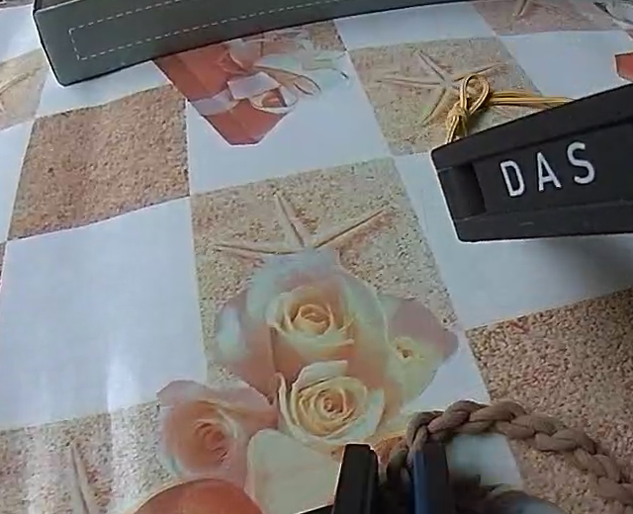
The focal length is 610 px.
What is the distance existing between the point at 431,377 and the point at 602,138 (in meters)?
0.08

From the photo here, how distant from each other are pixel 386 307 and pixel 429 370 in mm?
21

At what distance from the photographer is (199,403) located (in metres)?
0.14

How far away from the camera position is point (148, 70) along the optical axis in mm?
234

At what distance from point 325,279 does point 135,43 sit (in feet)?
0.45

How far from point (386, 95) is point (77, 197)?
0.362 feet

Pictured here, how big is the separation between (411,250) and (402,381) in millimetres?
40

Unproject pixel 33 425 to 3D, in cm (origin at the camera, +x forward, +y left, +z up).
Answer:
(13.8, 7.3, -4.0)

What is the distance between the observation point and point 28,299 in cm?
16.4

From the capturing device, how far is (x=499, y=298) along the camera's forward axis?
151 mm

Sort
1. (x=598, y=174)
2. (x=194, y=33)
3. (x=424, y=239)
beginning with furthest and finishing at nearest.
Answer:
(x=194, y=33), (x=424, y=239), (x=598, y=174)

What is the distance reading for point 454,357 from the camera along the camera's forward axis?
14.1 centimetres

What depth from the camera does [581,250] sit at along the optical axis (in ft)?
0.52

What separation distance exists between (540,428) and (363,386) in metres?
0.04

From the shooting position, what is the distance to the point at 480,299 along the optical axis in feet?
0.50

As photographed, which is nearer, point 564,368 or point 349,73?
point 564,368

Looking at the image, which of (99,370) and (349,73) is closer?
(99,370)

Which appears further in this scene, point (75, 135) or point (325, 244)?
point (75, 135)

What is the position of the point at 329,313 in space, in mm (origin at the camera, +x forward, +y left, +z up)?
(152, -3, -14)

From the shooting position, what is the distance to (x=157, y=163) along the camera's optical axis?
195 millimetres

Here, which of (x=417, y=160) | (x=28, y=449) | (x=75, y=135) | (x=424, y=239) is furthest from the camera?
(x=75, y=135)

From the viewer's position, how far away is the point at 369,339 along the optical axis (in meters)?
0.15

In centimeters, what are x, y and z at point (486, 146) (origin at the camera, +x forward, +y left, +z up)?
(9.8, -2.8, 1.9)
